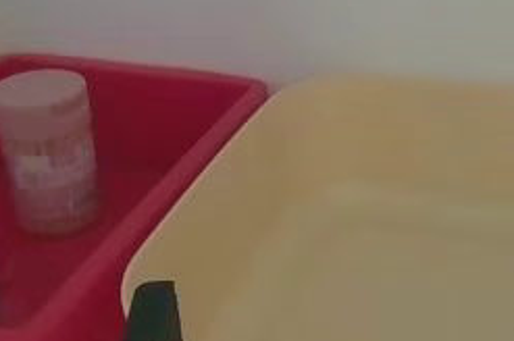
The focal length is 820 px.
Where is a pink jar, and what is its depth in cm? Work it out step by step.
Location: (38, 107)
Edges: (34, 70), (61, 230)
Size in pixels = sqrt((61 - 34)**2 + (230 - 70)**2) = 162 px
Actual size ~ 8.6 cm
Depth = focal length * actual size / size in pixels = 820 * 8.6 / 162 = 43.5 cm
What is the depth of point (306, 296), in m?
0.402
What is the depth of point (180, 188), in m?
0.362
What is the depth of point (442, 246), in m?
0.434
